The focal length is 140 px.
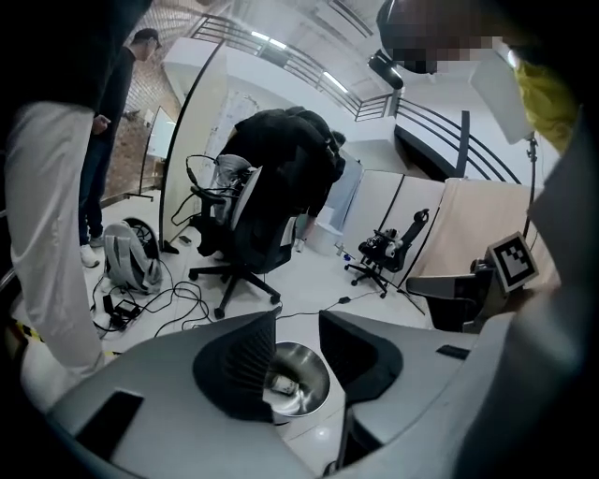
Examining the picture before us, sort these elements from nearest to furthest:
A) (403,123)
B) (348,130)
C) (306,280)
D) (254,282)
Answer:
(254,282)
(306,280)
(403,123)
(348,130)

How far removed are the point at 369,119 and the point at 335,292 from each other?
3.782m

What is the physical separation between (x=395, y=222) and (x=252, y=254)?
2.297 m

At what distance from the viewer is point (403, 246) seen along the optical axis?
4.412 ft

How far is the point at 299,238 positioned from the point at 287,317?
1432mm

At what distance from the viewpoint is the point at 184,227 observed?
1410 millimetres

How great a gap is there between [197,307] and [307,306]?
74.6 cm

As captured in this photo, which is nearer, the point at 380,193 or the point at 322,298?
the point at 322,298

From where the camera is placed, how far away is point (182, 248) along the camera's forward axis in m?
1.086

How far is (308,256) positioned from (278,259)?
120.9cm

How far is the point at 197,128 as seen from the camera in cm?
91.8

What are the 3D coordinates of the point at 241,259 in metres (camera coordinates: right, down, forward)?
(-0.250, 0.090, 0.582)

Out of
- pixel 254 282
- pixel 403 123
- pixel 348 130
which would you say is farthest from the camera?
pixel 348 130

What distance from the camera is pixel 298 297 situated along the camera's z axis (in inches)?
42.34

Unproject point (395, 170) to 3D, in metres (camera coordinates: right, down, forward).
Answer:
(2.531, -1.808, 3.108)

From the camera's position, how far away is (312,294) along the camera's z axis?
117.7cm

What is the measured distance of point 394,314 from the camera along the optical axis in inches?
47.30

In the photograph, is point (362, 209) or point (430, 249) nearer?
point (430, 249)

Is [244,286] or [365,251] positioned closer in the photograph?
[244,286]

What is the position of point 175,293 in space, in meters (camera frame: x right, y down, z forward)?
(-0.763, 0.336, 0.671)

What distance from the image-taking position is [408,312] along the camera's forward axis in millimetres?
1309

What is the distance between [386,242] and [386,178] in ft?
5.211

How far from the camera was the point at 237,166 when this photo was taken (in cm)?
62.2
